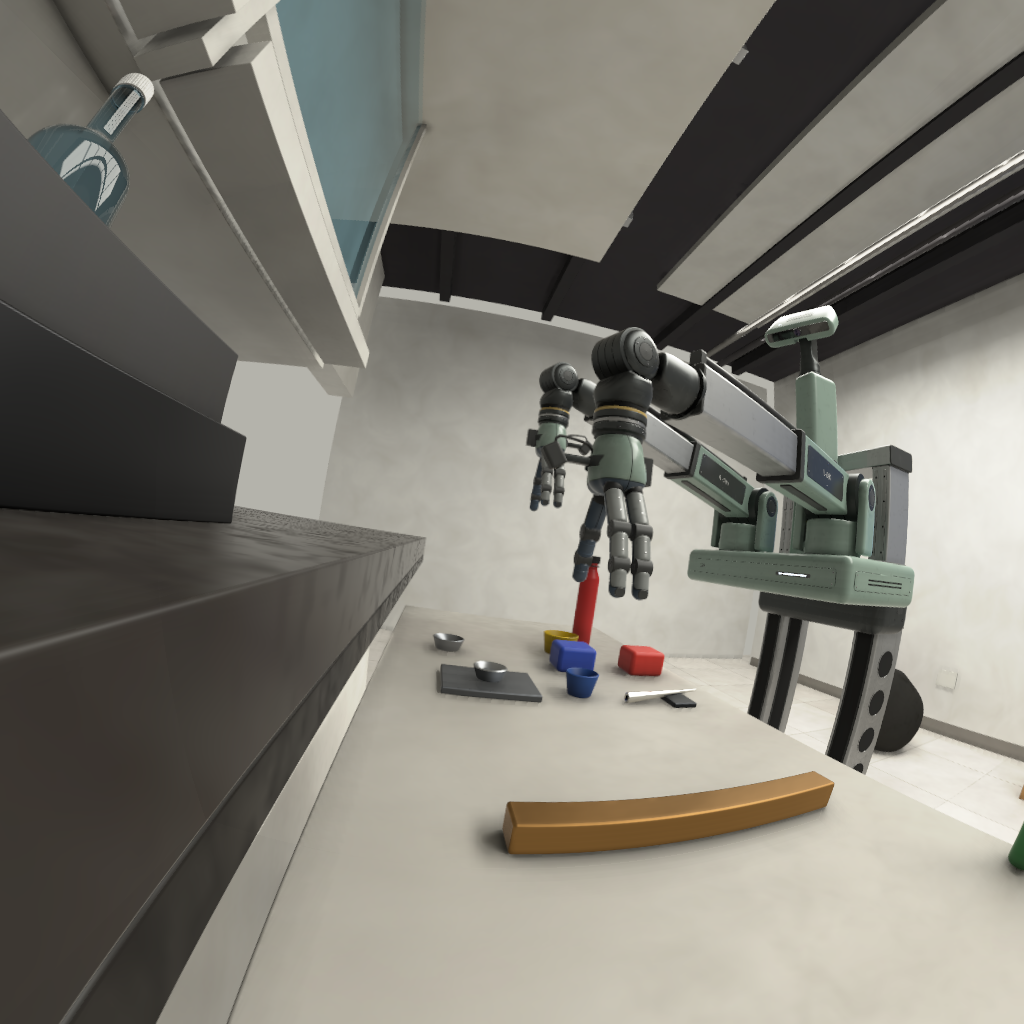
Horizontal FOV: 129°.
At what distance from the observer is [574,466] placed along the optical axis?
14.821 feet

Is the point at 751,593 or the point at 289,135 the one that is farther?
the point at 751,593

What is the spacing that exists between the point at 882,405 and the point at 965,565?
5.385 feet

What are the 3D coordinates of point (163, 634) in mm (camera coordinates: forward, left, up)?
(65, 65, -23)

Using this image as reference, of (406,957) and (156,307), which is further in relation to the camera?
(156,307)

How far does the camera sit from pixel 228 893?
30.9 cm

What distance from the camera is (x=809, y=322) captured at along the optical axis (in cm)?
94.0

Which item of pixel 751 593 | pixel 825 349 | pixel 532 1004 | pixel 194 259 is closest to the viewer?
pixel 532 1004

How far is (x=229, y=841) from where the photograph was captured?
86 mm

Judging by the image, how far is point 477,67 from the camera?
1.14 m

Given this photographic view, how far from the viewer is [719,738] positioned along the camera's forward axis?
34.8cm

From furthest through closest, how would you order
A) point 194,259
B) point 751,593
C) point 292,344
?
point 751,593
point 292,344
point 194,259

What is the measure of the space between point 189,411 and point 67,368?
125 millimetres

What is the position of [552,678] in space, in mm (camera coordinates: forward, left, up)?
(512, -48, -197)

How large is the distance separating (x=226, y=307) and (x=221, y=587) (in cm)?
129.9

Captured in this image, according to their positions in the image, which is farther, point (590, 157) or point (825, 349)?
point (825, 349)

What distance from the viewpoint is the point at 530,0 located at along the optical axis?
0.81 metres

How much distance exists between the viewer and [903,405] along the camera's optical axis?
2.78 meters

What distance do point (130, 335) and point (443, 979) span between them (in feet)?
1.14

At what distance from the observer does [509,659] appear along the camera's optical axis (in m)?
0.58

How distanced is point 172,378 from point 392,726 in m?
0.30

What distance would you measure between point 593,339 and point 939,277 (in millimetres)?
3517

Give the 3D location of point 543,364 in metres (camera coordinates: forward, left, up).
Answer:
(4.521, -0.326, 1.526)
